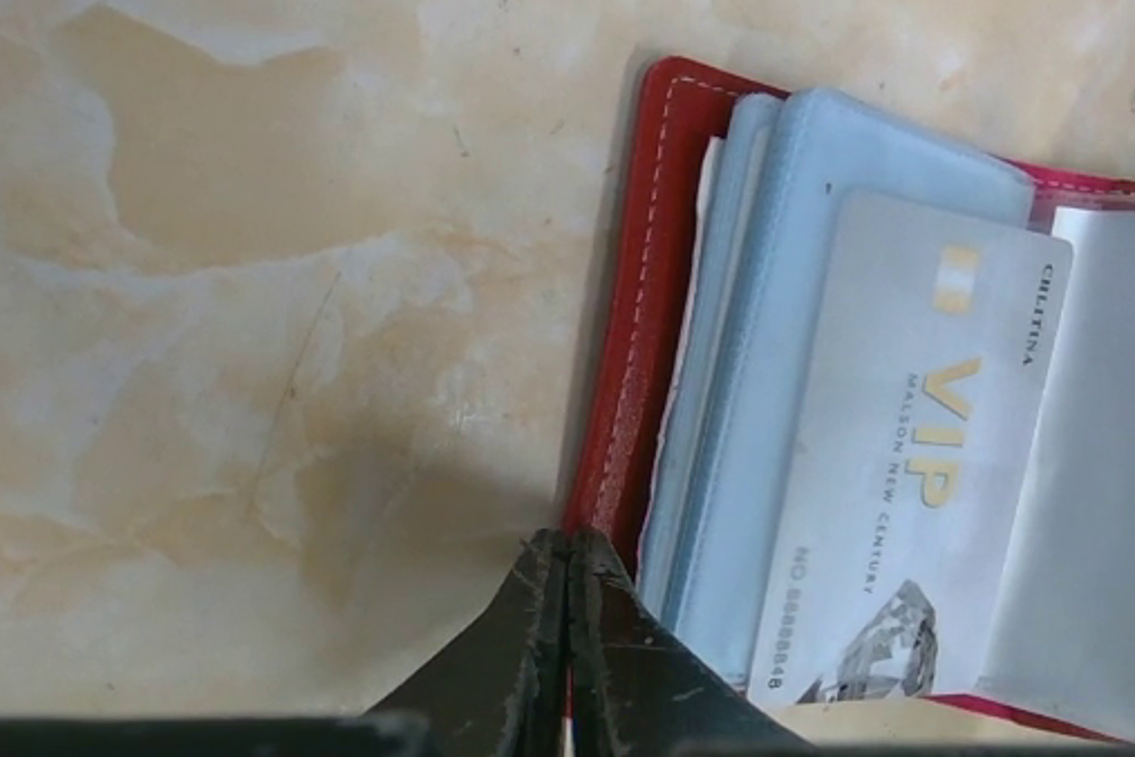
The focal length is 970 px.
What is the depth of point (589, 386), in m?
0.150
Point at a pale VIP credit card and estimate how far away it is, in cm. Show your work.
Location: (943, 294)
Edges: (863, 697), (959, 216)
Apparent size = sqrt((959 - 863)**2 + (697 - 216)**2) = 490 px
Physical size ~ 8.3 cm
Distance from the camera = focal length * physical size / apparent size = 970 * 8.3 / 490 = 16.4 cm
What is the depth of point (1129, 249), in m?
0.167
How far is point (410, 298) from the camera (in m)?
0.134
